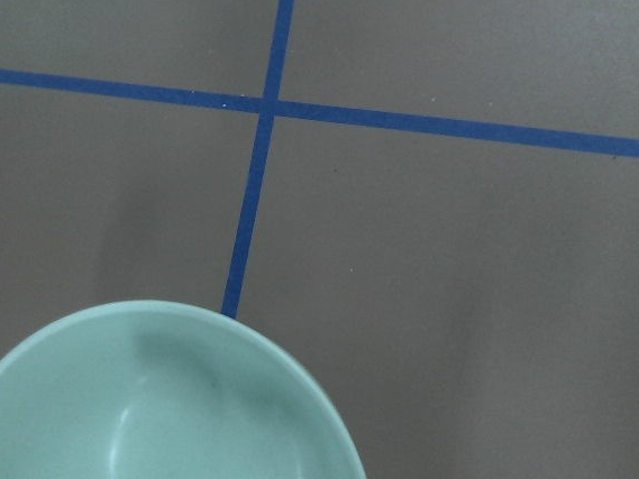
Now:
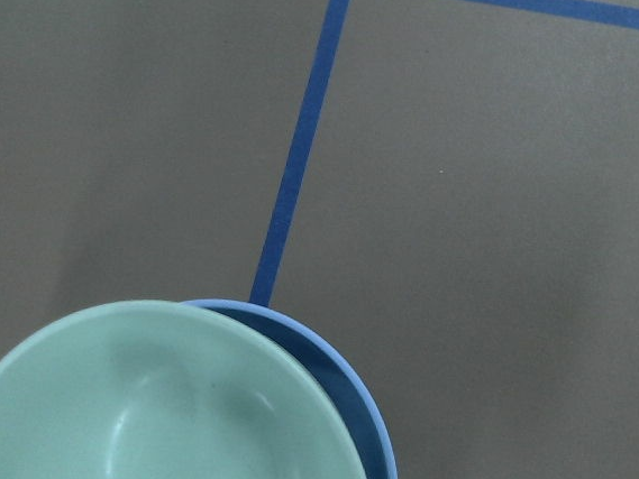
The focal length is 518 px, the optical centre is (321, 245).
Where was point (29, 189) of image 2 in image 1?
[35, 298]
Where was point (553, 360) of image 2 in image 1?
[446, 422]
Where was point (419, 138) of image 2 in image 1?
[333, 243]
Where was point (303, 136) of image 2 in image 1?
[242, 245]
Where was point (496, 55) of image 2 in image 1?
[391, 170]
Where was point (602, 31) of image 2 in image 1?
[476, 145]
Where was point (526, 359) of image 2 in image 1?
[425, 421]
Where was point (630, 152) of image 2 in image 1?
[503, 246]
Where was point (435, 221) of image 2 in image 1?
[348, 311]
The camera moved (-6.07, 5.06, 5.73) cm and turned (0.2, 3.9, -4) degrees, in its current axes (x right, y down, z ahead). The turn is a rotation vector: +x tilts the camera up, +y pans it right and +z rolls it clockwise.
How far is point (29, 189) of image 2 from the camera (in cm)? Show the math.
Match in image 1: (35, 298)
Lens distortion: small
Without the rotation = (35, 298) rotated by (-0.2, -3.9, 4) degrees = (-16, 280)
Disparity in y = 280 - 189 = 91 px
Pixels from centre = 280 - 245 = 35 px
Depth = (focal length · move down - pixels from centre · move ahead) / disparity = (518 · 5.06 - 35 · 5.73) / 91 = (2621.08 - 200.55) / 91 = 2420.53 / 91 = 26.6 cm
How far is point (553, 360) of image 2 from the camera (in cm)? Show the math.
Match in image 1: (446, 422)
Lens distortion: small
Without the rotation = (446, 422) rotated by (-0.2, -3.9, 4) degrees = (397, 429)
Disparity in x = 397 - 553 = -156 px
Pixels from centre = 397 - 321 = 76 px
Depth = (focal length · move right - pixels from centre · move ahead) / disparity = (518 · (-6.07) - 76 · 5.73) / (-156) = (-3144.26 - 435.48) / (-156) = -3579.74 / (-156) = 22.9 cm
